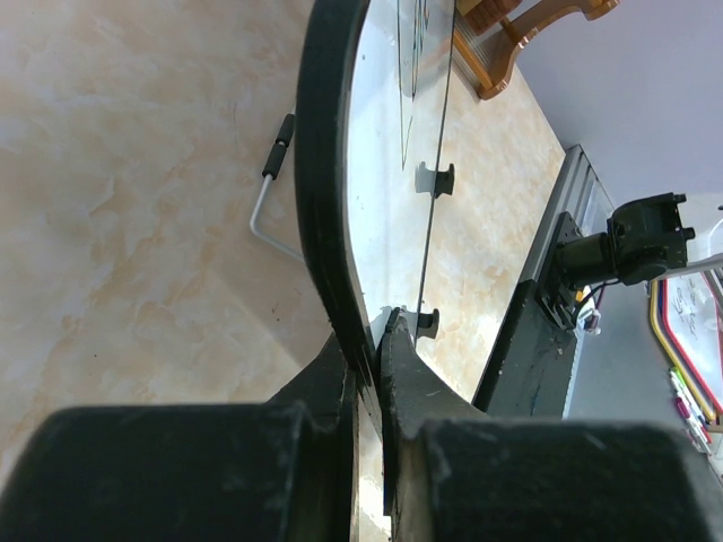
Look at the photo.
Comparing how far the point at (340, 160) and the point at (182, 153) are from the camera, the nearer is the point at (340, 160).
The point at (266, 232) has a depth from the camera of 29.6 cm.
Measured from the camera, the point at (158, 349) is 23.3 cm away.
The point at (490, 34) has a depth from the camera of 59.1 cm.
